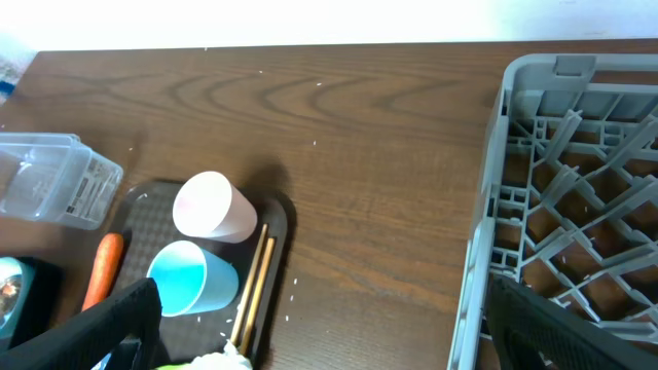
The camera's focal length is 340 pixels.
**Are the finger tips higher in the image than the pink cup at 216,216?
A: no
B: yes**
A

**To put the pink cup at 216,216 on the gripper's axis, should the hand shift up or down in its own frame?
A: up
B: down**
B

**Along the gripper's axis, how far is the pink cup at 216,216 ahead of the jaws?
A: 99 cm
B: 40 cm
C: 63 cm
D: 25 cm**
D

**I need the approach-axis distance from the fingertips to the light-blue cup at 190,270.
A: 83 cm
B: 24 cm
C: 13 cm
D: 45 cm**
B

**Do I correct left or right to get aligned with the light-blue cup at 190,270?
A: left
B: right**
A

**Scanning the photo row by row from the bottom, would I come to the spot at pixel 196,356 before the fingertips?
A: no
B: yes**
B

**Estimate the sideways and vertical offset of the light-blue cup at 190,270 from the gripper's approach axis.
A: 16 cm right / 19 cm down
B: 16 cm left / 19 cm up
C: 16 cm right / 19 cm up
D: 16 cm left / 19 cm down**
D

